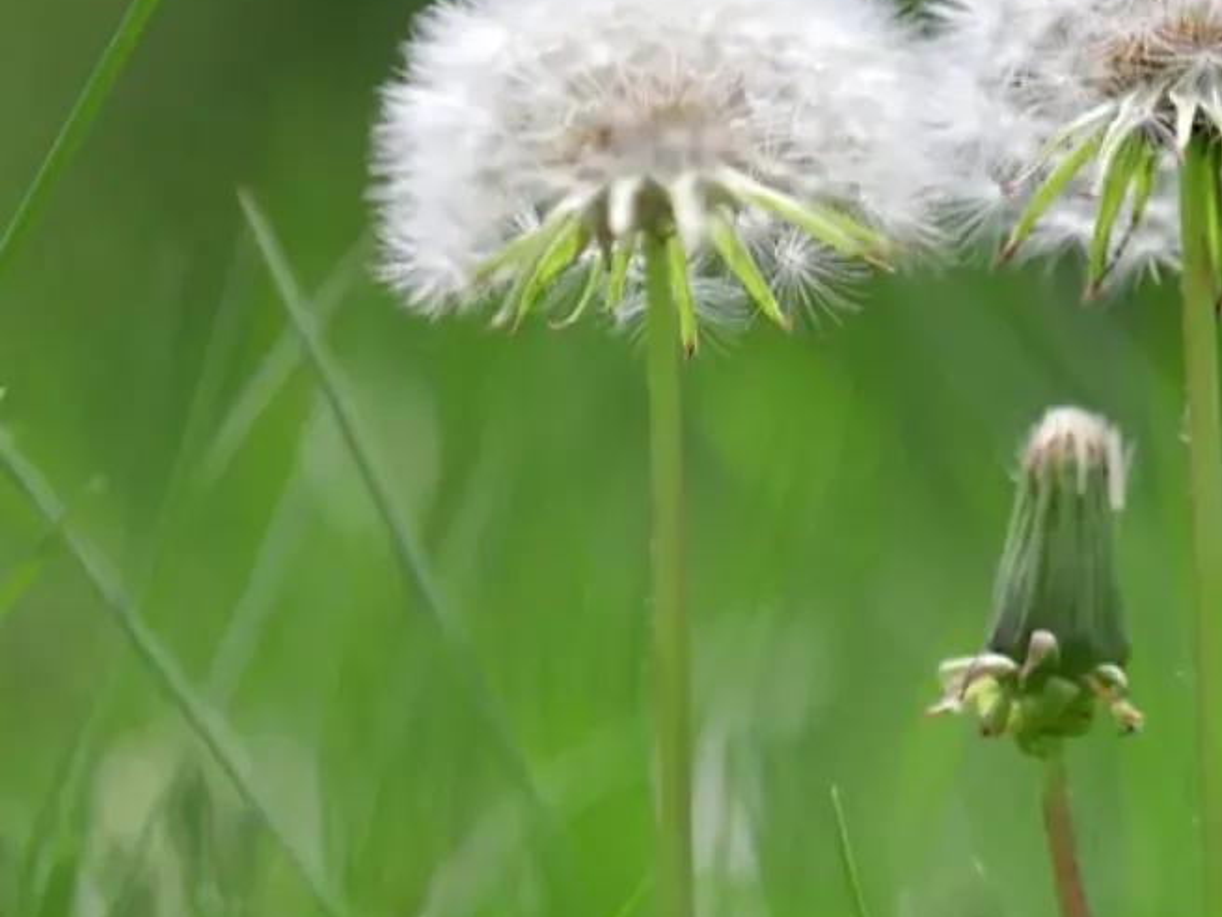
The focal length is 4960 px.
The dandelion seed head at (1202, 36) appears at a camera distance of 15.7 inches.
The green stem at (1213, 612) lies at a distance from the dandelion seed head at (1202, 36) of about 1.9 inches.
The grass blade at (382, 491) lies at roughly 16.6 inches from the camera.
Measured in 3D, the distance from the grass blade at (382, 491) to the spot at (1180, 82) is 3.1 inches.
Seen from the camera, the green stem at (1213, 612) lies at a depth of 15.0 inches.
